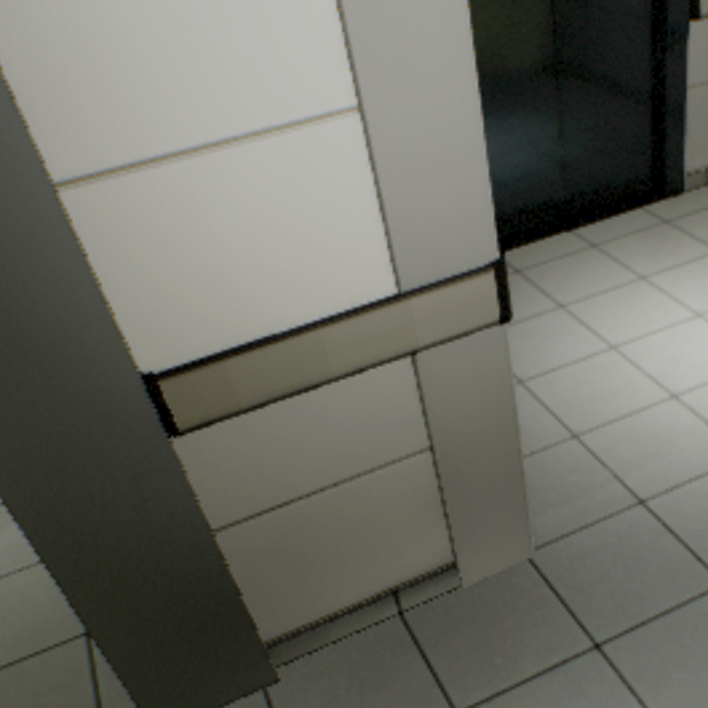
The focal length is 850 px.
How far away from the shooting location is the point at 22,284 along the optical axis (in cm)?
200

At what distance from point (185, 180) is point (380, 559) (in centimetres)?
131

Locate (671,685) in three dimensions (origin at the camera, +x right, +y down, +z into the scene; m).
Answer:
(0.96, 1.00, 2.35)

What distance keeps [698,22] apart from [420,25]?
3.52 m

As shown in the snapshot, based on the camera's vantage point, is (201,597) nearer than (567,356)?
Yes

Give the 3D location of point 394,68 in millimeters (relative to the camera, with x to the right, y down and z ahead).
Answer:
(112, -631, 2093)

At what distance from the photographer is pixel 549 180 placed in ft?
16.9

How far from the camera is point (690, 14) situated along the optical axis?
4.82 meters

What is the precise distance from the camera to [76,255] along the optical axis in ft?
6.59

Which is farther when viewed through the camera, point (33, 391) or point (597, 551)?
point (597, 551)

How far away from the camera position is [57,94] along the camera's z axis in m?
1.95

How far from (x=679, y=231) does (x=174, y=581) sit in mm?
3681

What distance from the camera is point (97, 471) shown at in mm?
2230

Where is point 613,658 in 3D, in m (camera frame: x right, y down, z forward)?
(0.81, 0.96, 2.48)

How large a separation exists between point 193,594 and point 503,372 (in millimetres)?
1104

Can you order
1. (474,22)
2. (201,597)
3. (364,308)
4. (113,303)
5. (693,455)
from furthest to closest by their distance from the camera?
(474,22) → (693,455) → (201,597) → (364,308) → (113,303)

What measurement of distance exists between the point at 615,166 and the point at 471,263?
3.28 meters

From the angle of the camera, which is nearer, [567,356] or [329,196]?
[329,196]

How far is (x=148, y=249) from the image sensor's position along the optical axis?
2.13 meters

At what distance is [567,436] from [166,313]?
1.90m

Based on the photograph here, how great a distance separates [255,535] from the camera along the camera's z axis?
256cm

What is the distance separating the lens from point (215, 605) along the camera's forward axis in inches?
99.2

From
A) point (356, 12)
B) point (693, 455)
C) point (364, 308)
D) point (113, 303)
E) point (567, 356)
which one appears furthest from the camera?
point (567, 356)
